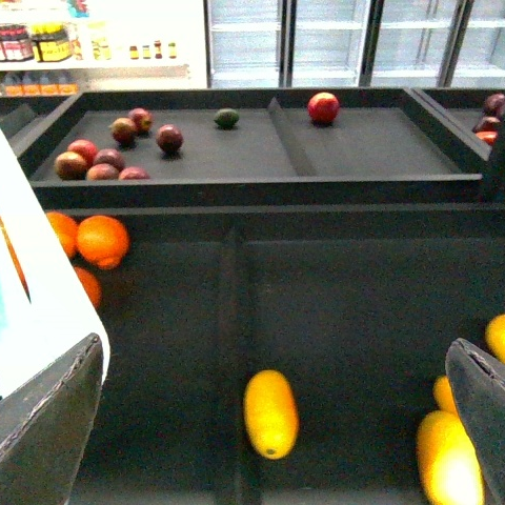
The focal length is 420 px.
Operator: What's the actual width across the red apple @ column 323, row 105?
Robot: ~3.4 inches
